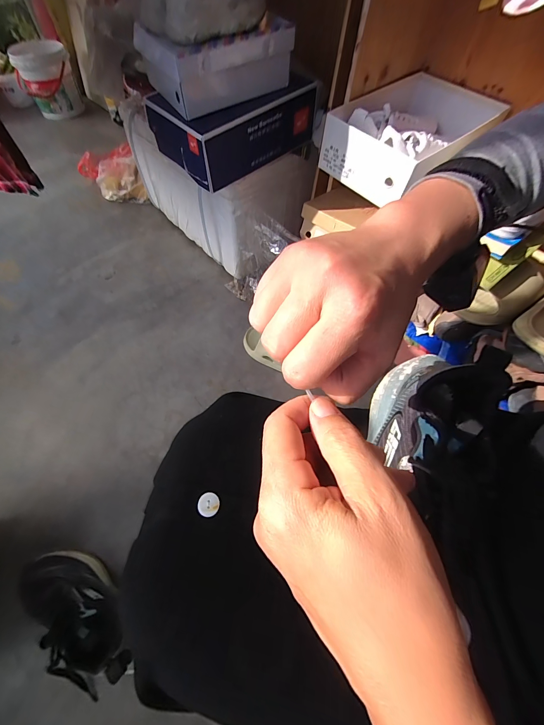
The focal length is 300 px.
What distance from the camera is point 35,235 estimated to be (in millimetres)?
923

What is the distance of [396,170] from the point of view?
48.5 centimetres

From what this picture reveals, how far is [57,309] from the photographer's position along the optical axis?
855mm

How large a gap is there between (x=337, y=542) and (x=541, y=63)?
797 millimetres

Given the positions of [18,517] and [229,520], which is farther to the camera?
[18,517]

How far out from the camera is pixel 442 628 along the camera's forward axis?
4.47 inches

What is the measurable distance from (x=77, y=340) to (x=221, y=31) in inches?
30.39

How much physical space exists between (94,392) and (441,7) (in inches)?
41.15

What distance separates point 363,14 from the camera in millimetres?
441

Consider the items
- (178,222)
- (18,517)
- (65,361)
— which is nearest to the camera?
(18,517)

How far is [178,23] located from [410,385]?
2.114 feet

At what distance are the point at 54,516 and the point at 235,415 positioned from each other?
57.3 centimetres

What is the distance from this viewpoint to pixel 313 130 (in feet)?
2.186

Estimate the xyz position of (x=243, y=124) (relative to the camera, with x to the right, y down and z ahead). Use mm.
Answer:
(-59, -473, 538)

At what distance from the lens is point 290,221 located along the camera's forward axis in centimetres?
85.2

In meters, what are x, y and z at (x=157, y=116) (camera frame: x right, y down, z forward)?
(-0.237, -0.511, 0.549)

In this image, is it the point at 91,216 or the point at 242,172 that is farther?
the point at 91,216

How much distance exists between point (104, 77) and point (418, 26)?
69.9 centimetres

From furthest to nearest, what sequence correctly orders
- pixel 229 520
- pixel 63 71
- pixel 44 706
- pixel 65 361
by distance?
pixel 63 71
pixel 65 361
pixel 44 706
pixel 229 520

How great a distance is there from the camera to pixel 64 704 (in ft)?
1.715

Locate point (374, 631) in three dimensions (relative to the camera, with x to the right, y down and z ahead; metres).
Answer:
(0.034, 0.091, 0.115)

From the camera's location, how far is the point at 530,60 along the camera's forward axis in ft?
1.582

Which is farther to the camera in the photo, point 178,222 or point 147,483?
point 178,222
